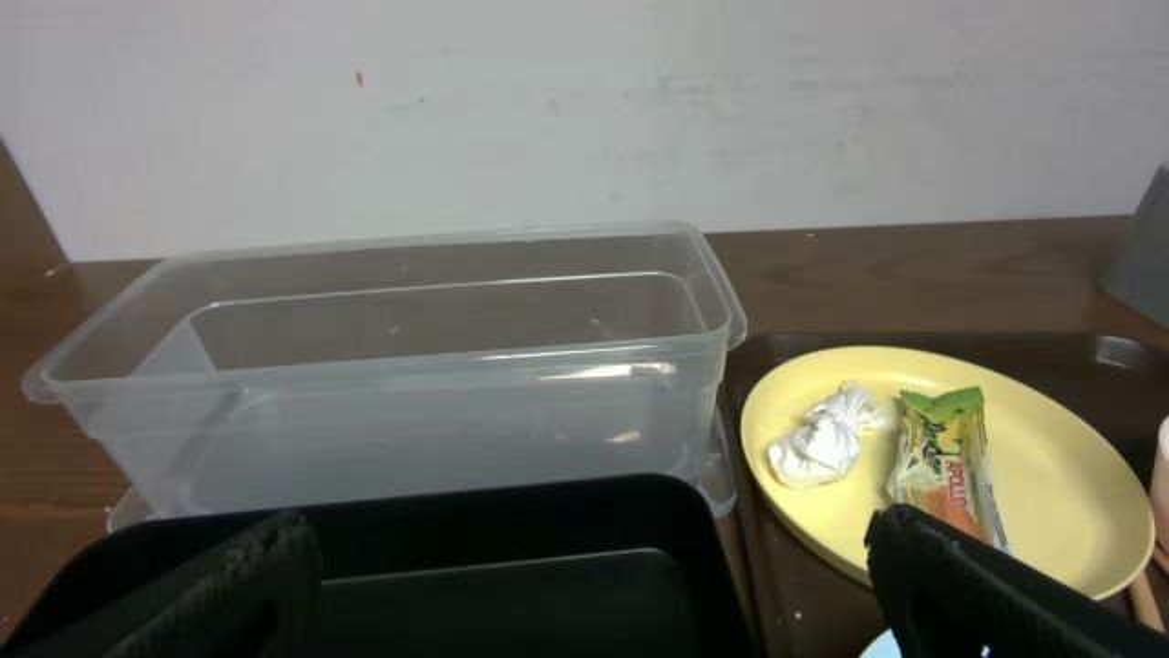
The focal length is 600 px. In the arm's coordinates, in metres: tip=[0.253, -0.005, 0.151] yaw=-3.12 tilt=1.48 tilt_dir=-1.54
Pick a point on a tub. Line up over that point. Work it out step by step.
Tub: at (404, 366)
Spot straight below the gripper: below the image
Offset right in the image ≈ -0.080 m
Offset up in the image ≈ 0.145 m
Image right, in the arm's axes = (cos(yaw), sin(yaw)) = (cos(-3.12), sin(-3.12)) = (-1.000, -0.022)
Image up, in the arm's axes = (-sin(yaw), cos(yaw)) = (0.022, -1.000)
Move = offset right × image right + offset up × image up = -0.080 × (-1.000, -0.022) + 0.145 × (0.022, -1.000) = (0.083, -0.143) m
New position = tip + move = (0.253, -0.005) + (0.083, -0.143) = (0.336, -0.148) m
Distance to move = √(0.083² + (-0.143)²) = 0.165 m
Lined up already (within 0.02 m)? 0.165 ≥ 0.02, so no
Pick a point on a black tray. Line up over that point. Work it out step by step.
Black tray: at (494, 567)
Spot straight below the gripper: below the image
Offset right in the image ≈ -0.048 m
Offset up in the image ≈ 0.116 m
Image right, in the arm's axes = (cos(yaw), sin(yaw)) = (cos(-3.12), sin(-3.12)) = (-1.000, -0.022)
Image up, in the arm's axes = (-sin(yaw), cos(yaw)) = (0.022, -1.000)
Move = offset right × image right + offset up × image up = -0.048 × (-1.000, -0.022) + 0.116 × (0.022, -1.000) = (0.051, -0.115) m
New position = tip + move = (0.253, -0.005) + (0.051, -0.115) = (0.304, -0.120) m
Distance to move = √(0.051² + (-0.115)²) = 0.126 m
Lined up already (within 0.02 m)? 0.126 ≥ 0.02, so no
